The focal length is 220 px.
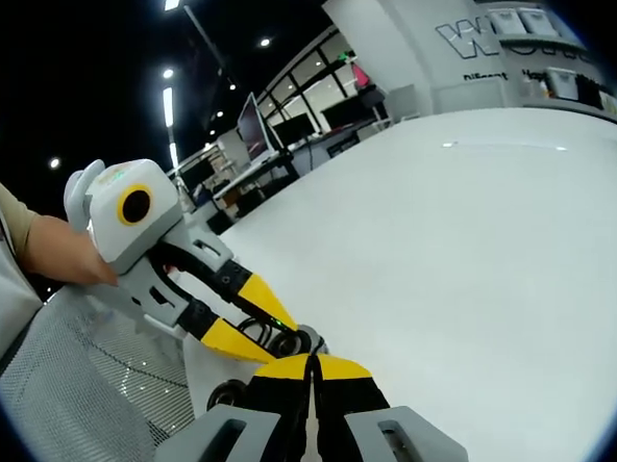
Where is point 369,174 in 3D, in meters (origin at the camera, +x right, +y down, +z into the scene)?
(0.124, -0.118, 0.431)

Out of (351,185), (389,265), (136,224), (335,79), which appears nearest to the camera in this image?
(136,224)

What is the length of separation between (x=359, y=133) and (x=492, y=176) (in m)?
2.021

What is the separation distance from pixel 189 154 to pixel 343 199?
5.010m

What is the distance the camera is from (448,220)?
19.3cm

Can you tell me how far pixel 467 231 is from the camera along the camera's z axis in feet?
0.543

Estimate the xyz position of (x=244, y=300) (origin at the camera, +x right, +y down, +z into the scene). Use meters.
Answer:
(-0.042, 0.045, 0.135)

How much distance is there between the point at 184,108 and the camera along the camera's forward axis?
2.734m

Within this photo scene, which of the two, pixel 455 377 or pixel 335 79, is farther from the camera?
pixel 335 79

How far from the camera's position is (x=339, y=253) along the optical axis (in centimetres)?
23.8

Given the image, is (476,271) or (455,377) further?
(476,271)

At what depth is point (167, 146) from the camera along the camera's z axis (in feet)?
11.124

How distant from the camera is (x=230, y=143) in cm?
440.1

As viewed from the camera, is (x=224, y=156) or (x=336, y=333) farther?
(x=224, y=156)

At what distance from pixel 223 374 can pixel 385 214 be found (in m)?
0.251

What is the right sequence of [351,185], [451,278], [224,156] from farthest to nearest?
[224,156]
[351,185]
[451,278]

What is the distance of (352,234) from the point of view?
0.258 metres

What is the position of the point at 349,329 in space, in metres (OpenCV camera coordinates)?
(0.030, 0.071, 0.146)

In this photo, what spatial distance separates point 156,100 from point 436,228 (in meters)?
3.350

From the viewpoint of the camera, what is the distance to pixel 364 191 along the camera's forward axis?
0.360 meters

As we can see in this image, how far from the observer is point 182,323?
0.113 metres

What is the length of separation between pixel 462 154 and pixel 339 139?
5.976 ft

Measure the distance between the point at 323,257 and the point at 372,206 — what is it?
10.9 centimetres
